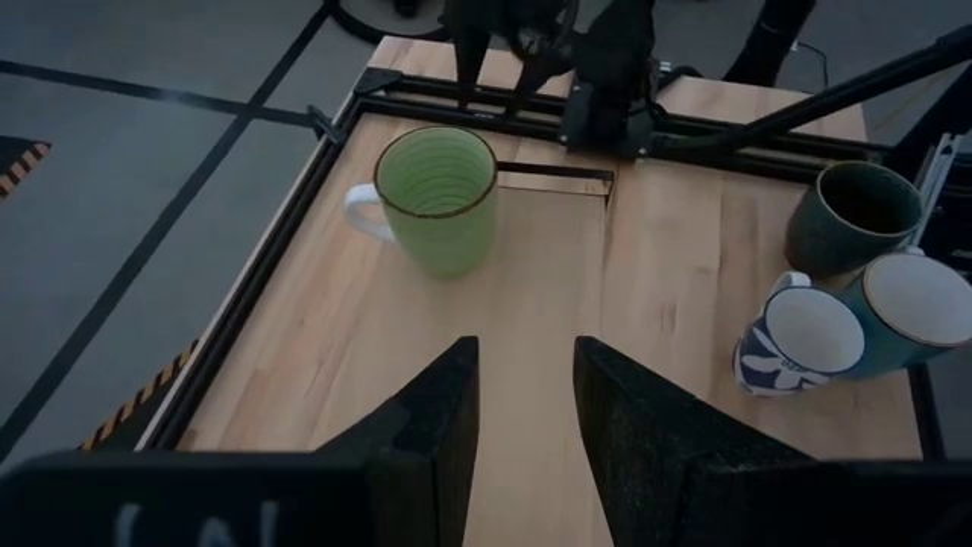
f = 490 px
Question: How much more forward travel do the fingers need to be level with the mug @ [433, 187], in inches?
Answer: 11.8 in.

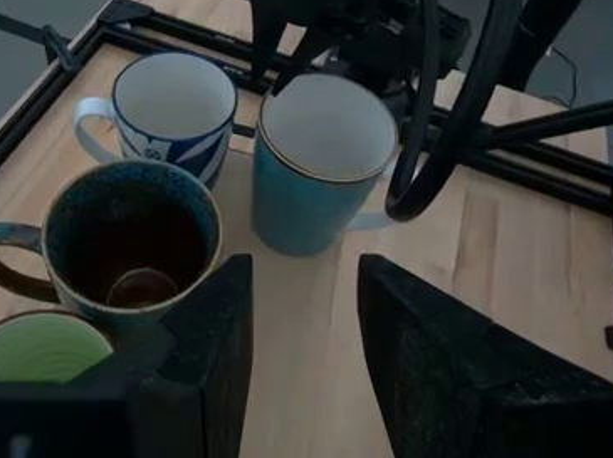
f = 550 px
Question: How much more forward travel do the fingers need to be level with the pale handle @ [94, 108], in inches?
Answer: 10.6 in.

